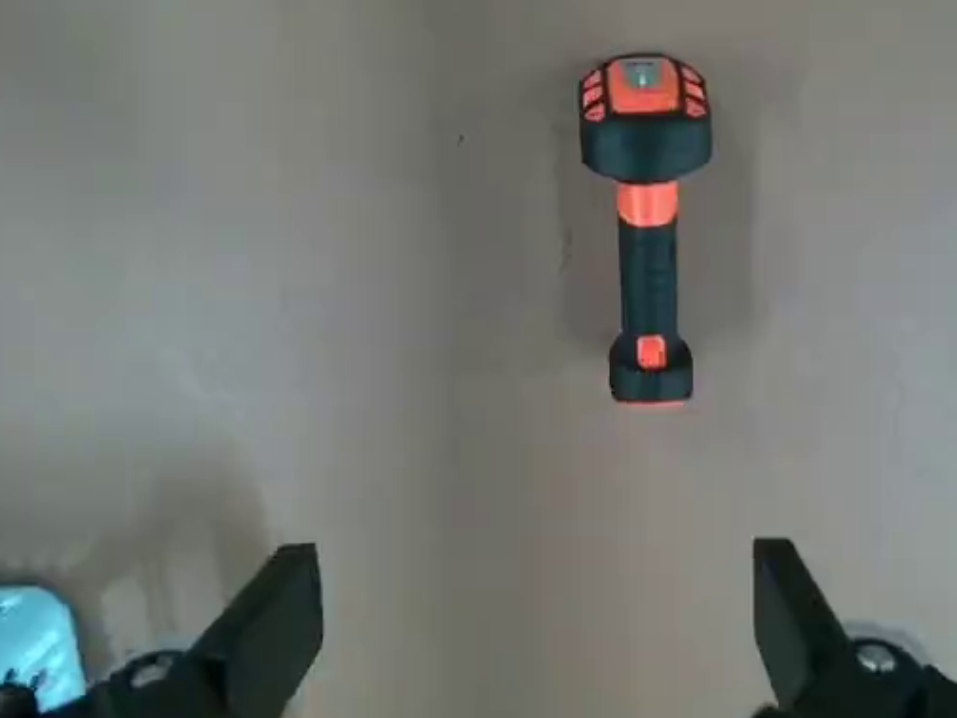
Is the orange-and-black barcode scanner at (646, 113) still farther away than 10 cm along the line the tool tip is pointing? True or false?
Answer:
True
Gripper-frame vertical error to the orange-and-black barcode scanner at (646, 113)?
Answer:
11.7 cm up
